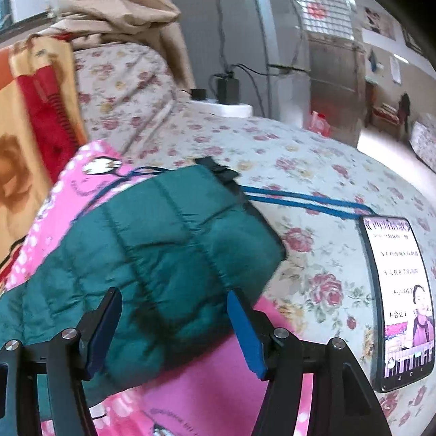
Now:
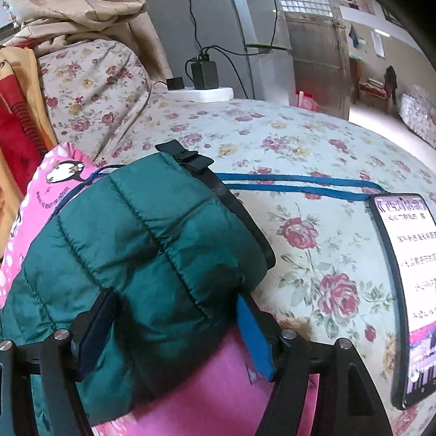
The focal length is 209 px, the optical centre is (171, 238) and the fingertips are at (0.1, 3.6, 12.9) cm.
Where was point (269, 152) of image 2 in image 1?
[280, 172]
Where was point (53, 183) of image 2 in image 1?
[90, 174]
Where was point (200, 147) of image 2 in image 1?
[221, 159]
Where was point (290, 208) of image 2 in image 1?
[293, 219]
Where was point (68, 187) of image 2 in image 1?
[106, 180]
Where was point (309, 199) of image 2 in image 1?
[309, 214]
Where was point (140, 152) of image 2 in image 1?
[166, 157]
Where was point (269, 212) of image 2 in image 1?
[276, 221]
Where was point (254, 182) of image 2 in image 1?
[265, 195]
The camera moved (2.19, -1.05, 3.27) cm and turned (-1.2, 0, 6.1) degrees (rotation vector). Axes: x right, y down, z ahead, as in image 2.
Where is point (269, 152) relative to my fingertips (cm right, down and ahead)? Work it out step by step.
In image 1: (280, 172)
Lens distortion: too large to triangulate
Estimated depth ≈ 19.3 cm
Right of the camera ≈ 10.6 cm
Down from the camera ≈ -9.2 cm
From the fingertips = (right, down, depth) − fingertips = (10.6, -9.2, 19.3) − (0.1, 3.6, 12.9) = (10.5, -12.8, 6.4) cm
Is that point where the fingertips would close? no
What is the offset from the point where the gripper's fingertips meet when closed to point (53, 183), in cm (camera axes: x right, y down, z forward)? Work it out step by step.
In image 1: (90, 174)
Lens distortion: too large to triangulate
Estimated depth ≈ 18.8 cm
Right of the camera ≈ -12.4 cm
Down from the camera ≈ -5.8 cm
From the fingertips = (right, down, depth) − fingertips = (-12.4, -5.8, 18.8) − (0.1, 3.6, 12.9) = (-12.5, -9.4, 5.9) cm
Is that point where the fingertips would close? no
